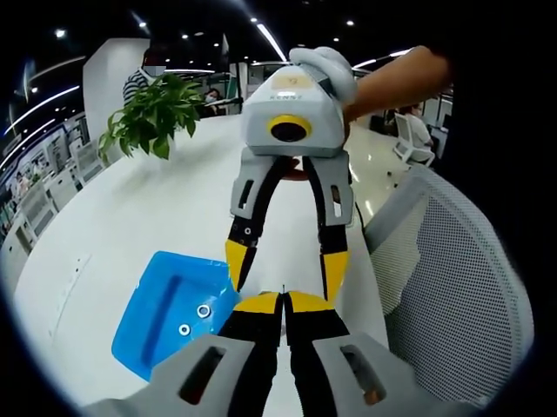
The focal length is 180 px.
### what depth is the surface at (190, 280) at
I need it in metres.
0.230

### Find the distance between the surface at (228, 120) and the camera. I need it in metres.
1.278

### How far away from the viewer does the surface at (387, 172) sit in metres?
2.276

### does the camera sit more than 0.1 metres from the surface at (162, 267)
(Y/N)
Y

